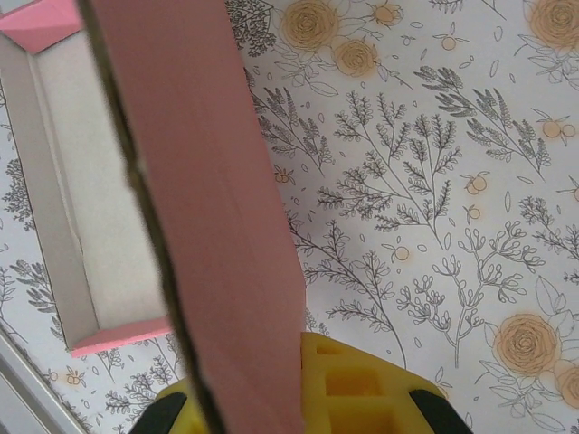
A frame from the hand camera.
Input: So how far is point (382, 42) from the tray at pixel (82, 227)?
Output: 23.7 cm
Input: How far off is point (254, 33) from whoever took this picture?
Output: 25.3 cm
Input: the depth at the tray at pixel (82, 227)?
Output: 22.6 cm
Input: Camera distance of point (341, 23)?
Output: 24.9 cm
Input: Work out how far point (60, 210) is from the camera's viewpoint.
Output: 22.5 cm
